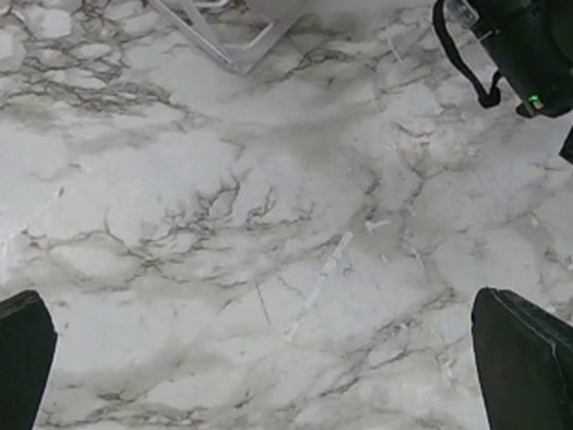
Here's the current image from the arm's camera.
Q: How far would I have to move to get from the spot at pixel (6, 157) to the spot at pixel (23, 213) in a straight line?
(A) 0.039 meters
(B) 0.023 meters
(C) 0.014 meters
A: A
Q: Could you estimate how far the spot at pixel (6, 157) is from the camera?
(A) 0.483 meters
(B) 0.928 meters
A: A
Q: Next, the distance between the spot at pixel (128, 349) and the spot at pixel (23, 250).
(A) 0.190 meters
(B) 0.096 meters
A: B
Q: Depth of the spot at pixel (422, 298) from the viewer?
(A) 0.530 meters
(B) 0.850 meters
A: A
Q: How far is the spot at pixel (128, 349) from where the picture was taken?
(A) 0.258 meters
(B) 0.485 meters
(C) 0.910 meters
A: B
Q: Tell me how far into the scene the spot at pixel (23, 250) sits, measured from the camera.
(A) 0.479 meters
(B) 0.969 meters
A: A
